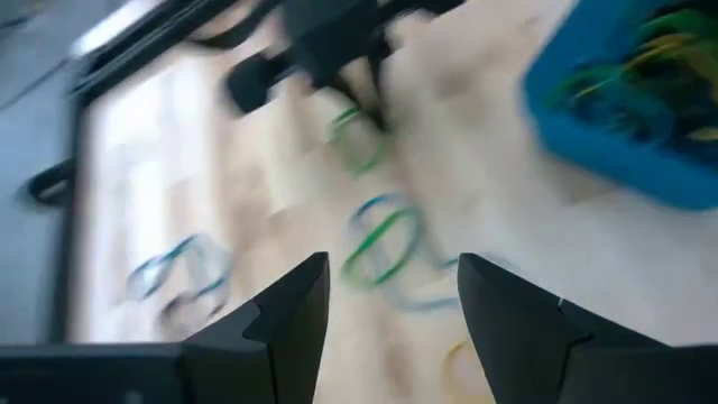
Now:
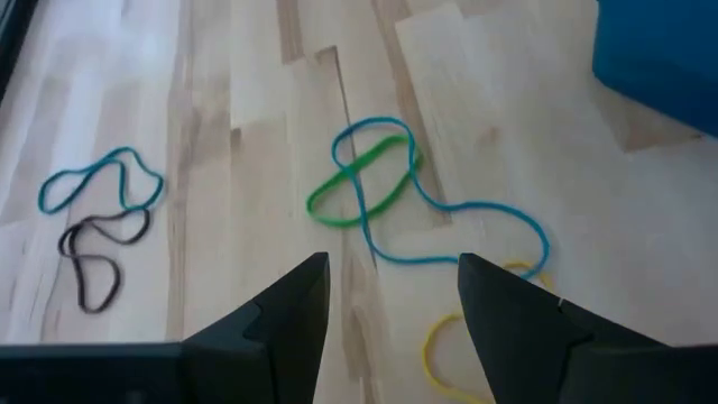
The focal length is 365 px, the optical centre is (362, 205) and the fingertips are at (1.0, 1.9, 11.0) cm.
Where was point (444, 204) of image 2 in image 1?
[444, 261]
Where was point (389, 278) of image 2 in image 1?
[409, 322]
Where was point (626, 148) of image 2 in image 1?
[571, 203]
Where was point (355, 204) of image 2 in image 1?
[375, 268]
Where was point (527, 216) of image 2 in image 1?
[508, 263]
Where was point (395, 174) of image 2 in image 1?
[403, 240]
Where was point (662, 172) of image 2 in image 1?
[598, 219]
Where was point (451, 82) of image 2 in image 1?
[436, 161]
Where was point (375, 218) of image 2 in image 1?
[392, 277]
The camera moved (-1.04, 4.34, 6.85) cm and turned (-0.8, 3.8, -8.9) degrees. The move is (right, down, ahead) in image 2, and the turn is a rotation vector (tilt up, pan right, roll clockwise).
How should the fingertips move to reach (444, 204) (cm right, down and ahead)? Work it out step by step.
Match in image 1: (444, 261)
Lens distortion: small
Corrected for the turn = (444, 261) rotated by (0.8, -3.8, 8.9) degrees = (410, 265)
Shift in y = 265 - 204 = 61 px
Pixels from centre = 265 - 205 = 60 px
Depth = (focal length * move down - pixels from centre * move ahead) / shift = (365 * 4.34 - 60 * 6.85) / 61 = (1584.1 - 411) / 61 = 1173.1 / 61 = 19.2 cm
Right of the camera = (x - centre x) * depth / focal length = (444 - 362) * 19.2 / 365 = 4.3 cm
Down from the camera = (y - centre y) * depth / focal length = (204 - 205) * 19.2 / 365 = -0.1 cm
Offset = (right, down, depth) - fingertips = (4.3, -0.1, 19.2) - (1.0, 1.9, 11.0) = (3.3, -2.0, 8.2) cm
If I closed now, would that point be between the fingertips? no
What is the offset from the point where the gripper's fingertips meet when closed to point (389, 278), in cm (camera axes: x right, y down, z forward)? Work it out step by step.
Match in image 1: (409, 322)
Lens distortion: small
Corrected for the turn = (409, 322) rotated by (0.8, -3.8, 8.9) degrees = (366, 320)
Shift in y = 320 - 278 = 42 px
Pixels from centre = 320 - 205 = 115 px
Depth = (focal length * move down - pixels from centre * move ahead) / shift = (365 * 4.34 - 115 * 6.85) / 42 = (1584.1 - 787.75) / 42 = 796.35 / 42 = 19.0 cm
Right of the camera = (x - centre x) * depth / focal length = (389 - 362) * 19.0 / 365 = 1.4 cm
Down from the camera = (y - centre y) * depth / focal length = (278 - 205) * 19.0 / 365 = 3.8 cm
Offset = (right, down, depth) - fingertips = (1.4, 3.8, 19.0) - (1.0, 1.9, 11.0) = (0.4, 1.9, 8.0) cm
If I closed now, would that point be between the fingertips? no
